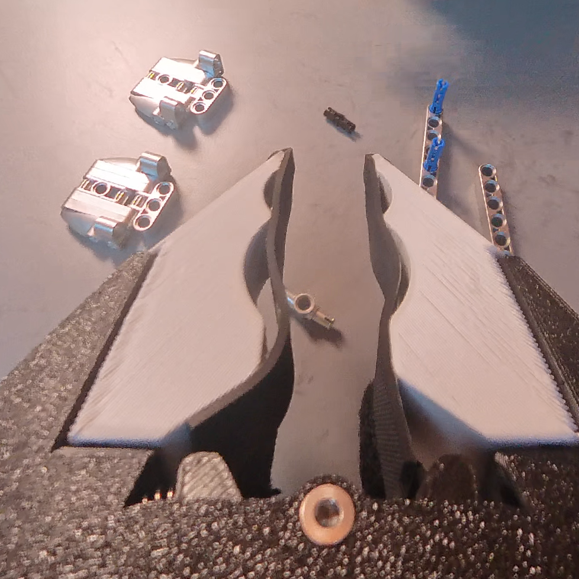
Euclidean distance point [57, 194] to the tiny grey pin connector at [309, 306]: 0.117 meters
Euclidean distance point [388, 255] to point [452, 327]: 0.028 meters
Euclidean distance point [501, 320] to point [77, 23]: 0.265 meters
Euclidean distance point [331, 492] to point [118, 168]: 0.175 meters
